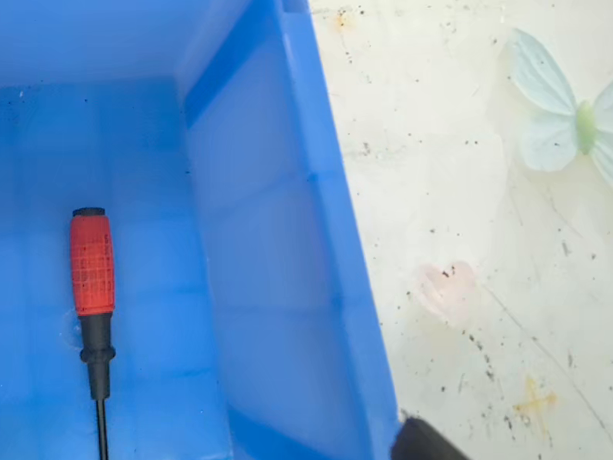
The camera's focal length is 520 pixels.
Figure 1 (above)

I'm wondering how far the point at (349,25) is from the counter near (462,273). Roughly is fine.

about 14 centimetres

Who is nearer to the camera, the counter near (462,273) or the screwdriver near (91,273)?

the screwdriver

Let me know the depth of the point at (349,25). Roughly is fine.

about 31 centimetres

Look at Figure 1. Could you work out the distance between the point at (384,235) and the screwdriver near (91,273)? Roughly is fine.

about 16 centimetres

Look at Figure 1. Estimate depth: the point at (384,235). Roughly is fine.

about 30 centimetres

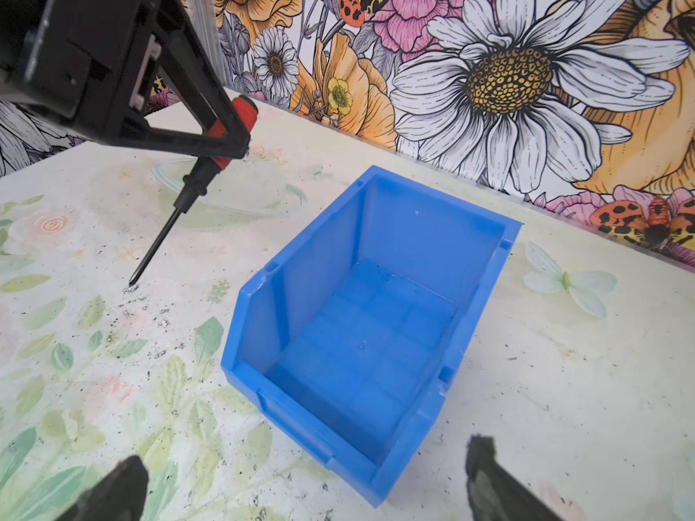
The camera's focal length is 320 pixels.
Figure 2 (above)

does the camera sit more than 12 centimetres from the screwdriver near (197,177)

yes

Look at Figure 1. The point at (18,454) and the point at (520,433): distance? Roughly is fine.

about 24 centimetres

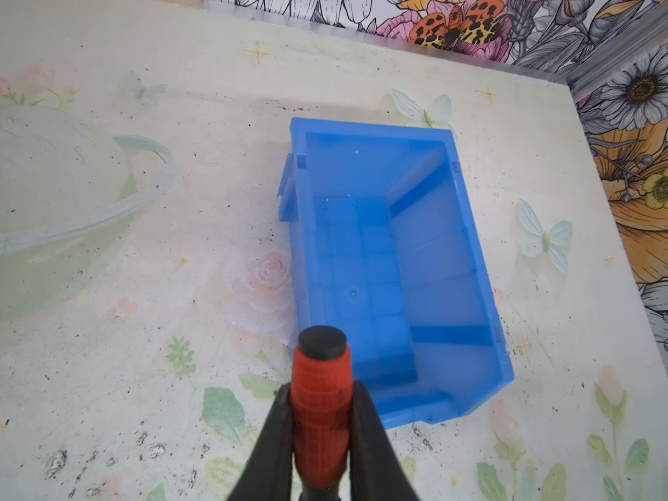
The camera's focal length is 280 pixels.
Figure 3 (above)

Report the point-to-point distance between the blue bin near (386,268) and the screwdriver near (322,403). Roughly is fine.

about 27 centimetres

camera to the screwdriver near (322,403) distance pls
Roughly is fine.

about 8 centimetres

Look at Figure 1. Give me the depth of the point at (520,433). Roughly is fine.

about 32 centimetres

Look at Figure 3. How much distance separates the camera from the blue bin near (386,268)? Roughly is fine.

about 34 centimetres

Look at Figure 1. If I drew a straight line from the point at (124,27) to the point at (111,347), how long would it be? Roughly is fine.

about 13 centimetres

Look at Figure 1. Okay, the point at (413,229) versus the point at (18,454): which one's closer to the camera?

the point at (18,454)

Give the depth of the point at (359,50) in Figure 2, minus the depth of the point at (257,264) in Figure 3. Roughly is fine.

30 centimetres

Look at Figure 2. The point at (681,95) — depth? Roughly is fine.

about 42 centimetres

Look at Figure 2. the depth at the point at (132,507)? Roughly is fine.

about 7 centimetres

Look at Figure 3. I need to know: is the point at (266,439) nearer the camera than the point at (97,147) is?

yes

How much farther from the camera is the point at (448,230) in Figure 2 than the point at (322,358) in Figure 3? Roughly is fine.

26 centimetres

